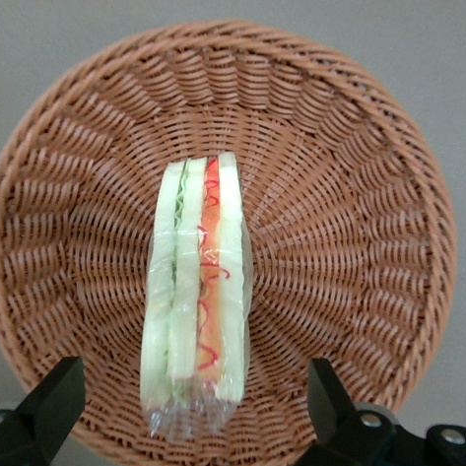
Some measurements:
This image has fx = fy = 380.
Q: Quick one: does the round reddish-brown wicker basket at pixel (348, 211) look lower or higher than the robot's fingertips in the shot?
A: Higher
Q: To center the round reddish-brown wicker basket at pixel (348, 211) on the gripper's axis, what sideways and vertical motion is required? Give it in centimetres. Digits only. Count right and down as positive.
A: 9.7, -5.5
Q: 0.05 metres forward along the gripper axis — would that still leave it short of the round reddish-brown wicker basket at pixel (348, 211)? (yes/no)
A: Yes
